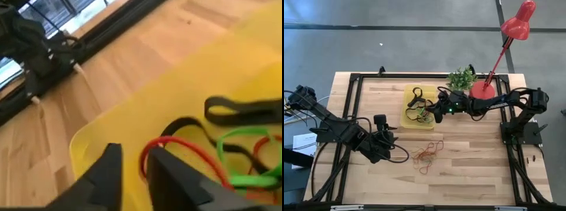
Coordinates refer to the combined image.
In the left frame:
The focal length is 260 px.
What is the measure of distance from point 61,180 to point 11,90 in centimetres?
37.8

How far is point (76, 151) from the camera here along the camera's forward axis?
251 mm

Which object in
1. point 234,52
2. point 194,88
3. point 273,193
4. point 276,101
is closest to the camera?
point 273,193

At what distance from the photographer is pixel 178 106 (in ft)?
0.965

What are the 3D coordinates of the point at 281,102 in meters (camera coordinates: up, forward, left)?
(0.003, 0.243, -0.125)

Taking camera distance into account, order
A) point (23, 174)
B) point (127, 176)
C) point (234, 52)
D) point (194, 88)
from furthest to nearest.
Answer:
point (23, 174) → point (234, 52) → point (194, 88) → point (127, 176)

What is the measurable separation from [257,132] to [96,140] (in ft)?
0.508

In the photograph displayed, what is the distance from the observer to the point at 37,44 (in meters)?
0.457

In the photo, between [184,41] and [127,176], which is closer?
[127,176]

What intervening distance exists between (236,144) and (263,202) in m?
0.055

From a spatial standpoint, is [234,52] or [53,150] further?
[53,150]

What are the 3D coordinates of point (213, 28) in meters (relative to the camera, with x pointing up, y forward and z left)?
(0.113, 0.384, -0.103)

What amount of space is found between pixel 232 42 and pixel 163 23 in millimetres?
156

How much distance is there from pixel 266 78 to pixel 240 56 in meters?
0.050

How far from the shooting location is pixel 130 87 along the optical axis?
1.259ft

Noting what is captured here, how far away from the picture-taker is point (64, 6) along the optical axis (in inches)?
126.26

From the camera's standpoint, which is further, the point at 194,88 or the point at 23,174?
the point at 23,174

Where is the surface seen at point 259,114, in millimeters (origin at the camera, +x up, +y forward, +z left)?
(-9, 247, -108)

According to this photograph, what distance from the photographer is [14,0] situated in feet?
2.441

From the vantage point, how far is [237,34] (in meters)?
0.348

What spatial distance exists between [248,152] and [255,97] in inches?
2.59

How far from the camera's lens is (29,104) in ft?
1.658

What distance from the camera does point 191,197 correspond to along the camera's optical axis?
0.208ft
